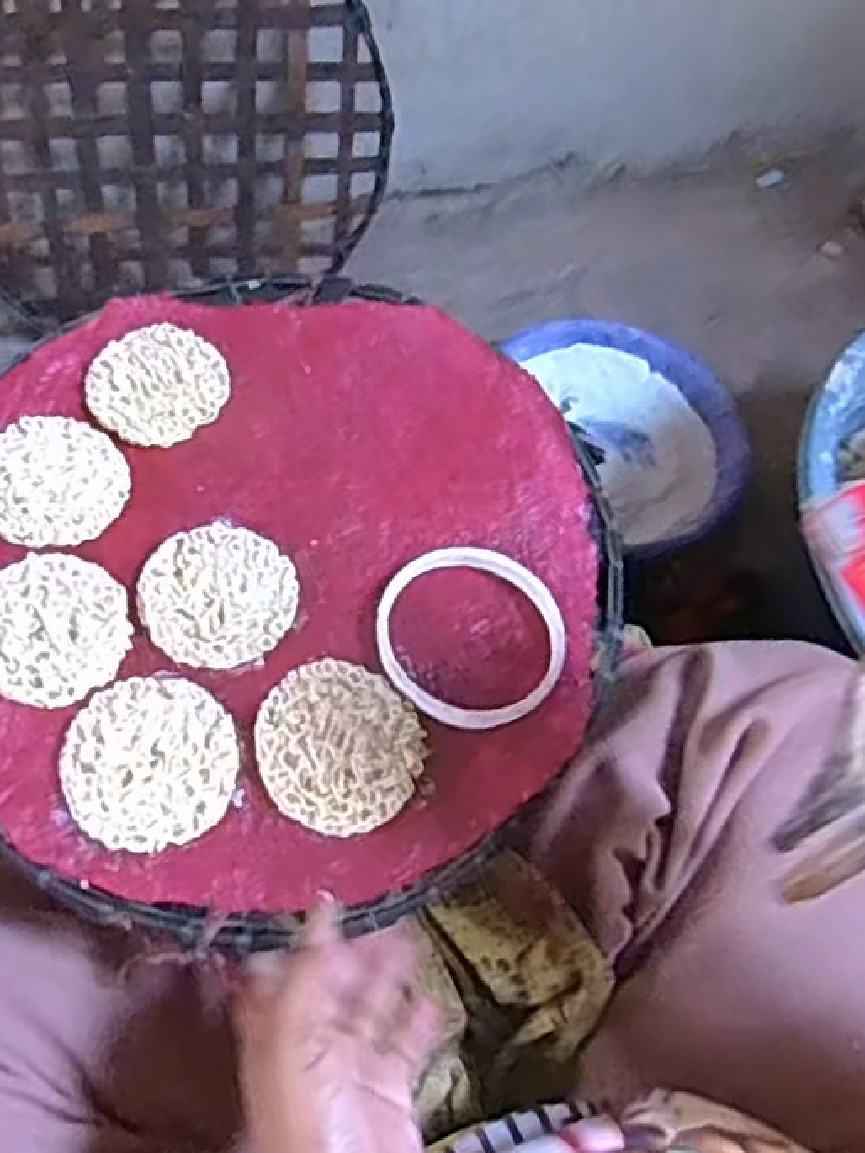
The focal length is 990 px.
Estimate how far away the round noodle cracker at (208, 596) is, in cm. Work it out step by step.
Edge pixels: (135, 595), (299, 595)
True size ≈ 8.1 cm
Size in the image = 299 - 135 = 164 px
Distance from the camera = focal length · true size / size in the image = 990 · 8.1 / 164 = 48.9 cm
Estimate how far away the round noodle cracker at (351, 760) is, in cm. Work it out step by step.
Edge pixels: (339, 660), (339, 839)
True size ≈ 8.0 cm
Size in the image = 839 - 660 = 179 px
Distance from the camera = focal length · true size / size in the image = 990 · 8.0 / 179 = 44.2 cm
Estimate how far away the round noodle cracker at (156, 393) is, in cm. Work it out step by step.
Edge pixels: (82, 385), (231, 385)
True size ≈ 8.4 cm
Size in the image = 231 - 82 = 149 px
Distance from the camera = focal length · true size / size in the image = 990 · 8.4 / 149 = 55.8 cm
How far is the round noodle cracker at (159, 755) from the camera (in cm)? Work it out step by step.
Edge pixels: (57, 765), (240, 765)
True size ≈ 8.1 cm
Size in the image = 240 - 57 = 183 px
Distance from the camera = focal length · true size / size in the image = 990 · 8.1 / 183 = 43.8 cm
